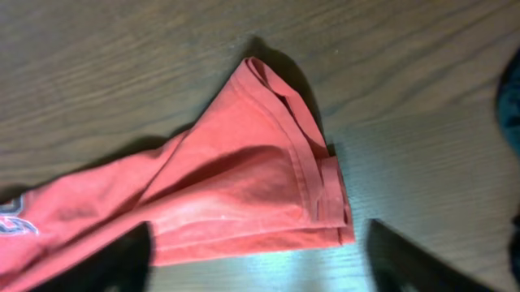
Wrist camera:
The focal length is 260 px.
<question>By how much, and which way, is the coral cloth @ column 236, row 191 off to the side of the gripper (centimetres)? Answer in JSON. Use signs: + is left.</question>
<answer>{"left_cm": 1.8}</answer>
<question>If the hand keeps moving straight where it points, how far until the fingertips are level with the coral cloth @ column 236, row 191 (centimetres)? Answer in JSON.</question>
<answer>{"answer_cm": 10.9}</answer>
